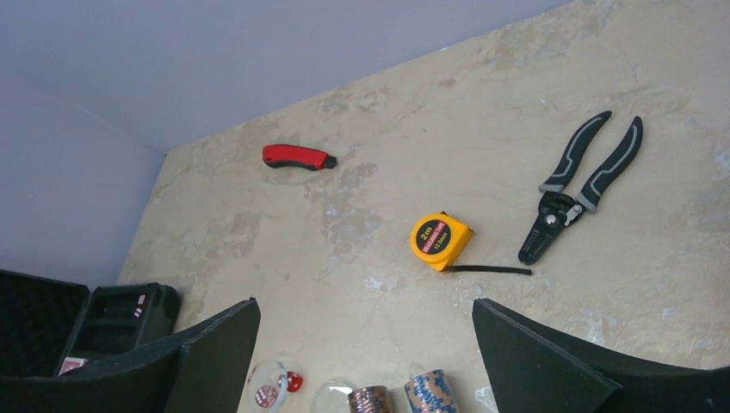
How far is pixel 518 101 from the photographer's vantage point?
0.439 metres

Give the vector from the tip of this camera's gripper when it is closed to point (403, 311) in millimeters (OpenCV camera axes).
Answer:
(37, 73, 260)

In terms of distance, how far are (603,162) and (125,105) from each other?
2.760 ft

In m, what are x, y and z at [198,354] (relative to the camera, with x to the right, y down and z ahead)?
(-0.043, 0.035, 0.091)

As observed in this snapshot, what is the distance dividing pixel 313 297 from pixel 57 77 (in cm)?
66.9

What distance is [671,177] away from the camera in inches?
12.80

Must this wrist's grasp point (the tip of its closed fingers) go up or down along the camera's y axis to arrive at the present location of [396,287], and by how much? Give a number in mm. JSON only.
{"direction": "down", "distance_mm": 50}

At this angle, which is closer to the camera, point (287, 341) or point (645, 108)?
point (645, 108)

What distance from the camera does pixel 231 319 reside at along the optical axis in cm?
11.4

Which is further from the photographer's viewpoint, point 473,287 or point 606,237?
point 473,287

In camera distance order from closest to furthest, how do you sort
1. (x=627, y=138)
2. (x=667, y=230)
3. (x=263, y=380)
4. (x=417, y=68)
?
1. (x=667, y=230)
2. (x=627, y=138)
3. (x=263, y=380)
4. (x=417, y=68)

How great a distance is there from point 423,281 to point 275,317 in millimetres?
217

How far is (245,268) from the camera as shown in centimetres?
56.8

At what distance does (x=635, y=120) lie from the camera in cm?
35.1

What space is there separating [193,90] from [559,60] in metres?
0.610

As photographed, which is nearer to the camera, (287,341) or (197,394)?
(197,394)

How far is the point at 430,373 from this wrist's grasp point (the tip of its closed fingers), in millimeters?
220

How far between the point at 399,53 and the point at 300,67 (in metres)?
0.166

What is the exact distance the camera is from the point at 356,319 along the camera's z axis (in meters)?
0.431

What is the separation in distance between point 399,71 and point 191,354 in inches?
21.64

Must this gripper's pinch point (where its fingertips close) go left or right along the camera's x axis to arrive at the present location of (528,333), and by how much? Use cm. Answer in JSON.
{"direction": "right", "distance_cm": 4.3}

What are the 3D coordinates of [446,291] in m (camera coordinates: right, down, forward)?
(0.078, 0.084, 0.390)

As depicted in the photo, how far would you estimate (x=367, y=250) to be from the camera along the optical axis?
46.4cm

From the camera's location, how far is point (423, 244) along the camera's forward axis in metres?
0.402

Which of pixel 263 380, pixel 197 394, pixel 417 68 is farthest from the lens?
pixel 417 68

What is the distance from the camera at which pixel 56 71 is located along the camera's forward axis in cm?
68.2

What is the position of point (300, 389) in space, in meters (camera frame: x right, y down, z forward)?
(-0.082, 0.207, 0.431)
